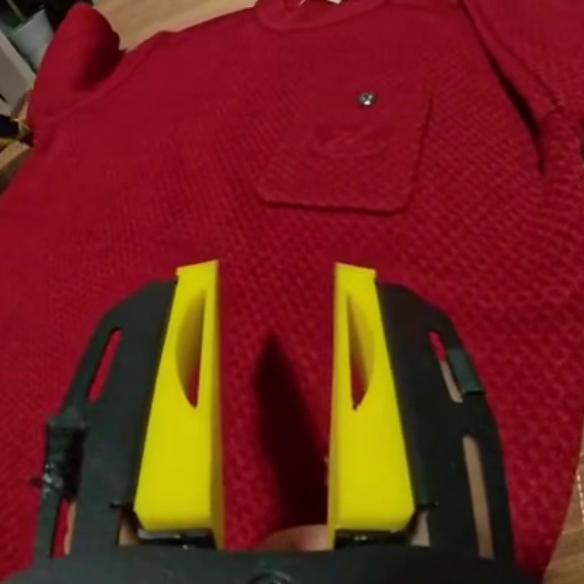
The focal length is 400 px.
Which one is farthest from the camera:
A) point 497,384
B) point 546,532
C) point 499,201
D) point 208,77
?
point 208,77

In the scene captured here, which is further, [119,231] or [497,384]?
[119,231]

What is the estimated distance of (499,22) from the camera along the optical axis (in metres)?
0.294

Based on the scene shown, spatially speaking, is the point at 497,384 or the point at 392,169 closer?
the point at 497,384

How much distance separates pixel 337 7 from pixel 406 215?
0.342m

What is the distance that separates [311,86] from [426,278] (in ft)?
0.756

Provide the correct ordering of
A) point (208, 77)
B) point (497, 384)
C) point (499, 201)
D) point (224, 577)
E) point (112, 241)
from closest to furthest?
point (224, 577) → point (497, 384) → point (499, 201) → point (112, 241) → point (208, 77)

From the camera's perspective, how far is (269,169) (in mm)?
303

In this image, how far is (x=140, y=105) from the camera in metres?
0.436

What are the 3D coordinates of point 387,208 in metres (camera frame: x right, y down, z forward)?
(0.060, -0.053, 0.248)

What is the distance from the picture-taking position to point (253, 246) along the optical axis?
0.889ft

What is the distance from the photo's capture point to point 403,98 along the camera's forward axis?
0.983 ft

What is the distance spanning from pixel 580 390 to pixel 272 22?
502mm

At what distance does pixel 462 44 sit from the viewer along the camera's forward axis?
1.034 feet

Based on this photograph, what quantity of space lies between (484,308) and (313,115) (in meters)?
0.217

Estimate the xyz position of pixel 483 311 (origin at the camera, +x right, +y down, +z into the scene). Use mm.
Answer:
(100, 10, 199)

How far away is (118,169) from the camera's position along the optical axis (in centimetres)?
38.1

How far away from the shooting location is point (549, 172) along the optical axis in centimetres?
20.1

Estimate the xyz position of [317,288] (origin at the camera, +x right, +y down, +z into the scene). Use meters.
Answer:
(0.015, -0.002, 0.240)

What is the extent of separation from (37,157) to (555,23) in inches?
24.83

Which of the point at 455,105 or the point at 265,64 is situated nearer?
the point at 455,105

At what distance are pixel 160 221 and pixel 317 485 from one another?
233 millimetres

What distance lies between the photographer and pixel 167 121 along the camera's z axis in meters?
0.396
